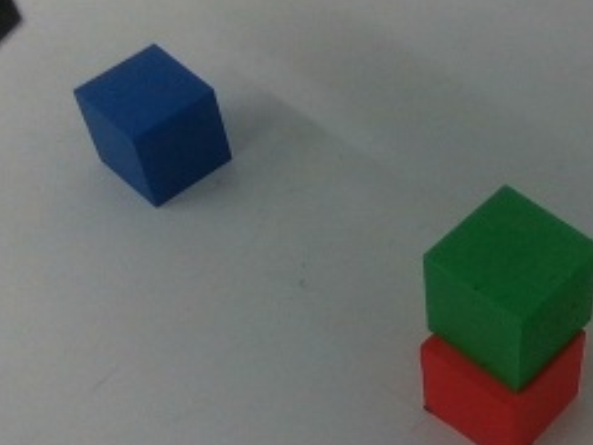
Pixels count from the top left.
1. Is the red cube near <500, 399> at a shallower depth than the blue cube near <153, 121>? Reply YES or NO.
YES
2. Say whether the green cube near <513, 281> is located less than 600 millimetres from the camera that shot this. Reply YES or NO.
YES
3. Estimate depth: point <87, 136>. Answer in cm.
approx. 62.6 centimetres
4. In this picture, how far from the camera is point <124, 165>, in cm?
approx. 58.5 centimetres
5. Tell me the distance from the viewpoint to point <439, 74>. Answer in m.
approx. 0.632 metres
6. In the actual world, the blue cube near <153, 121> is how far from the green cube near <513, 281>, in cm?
approx. 22.5 centimetres
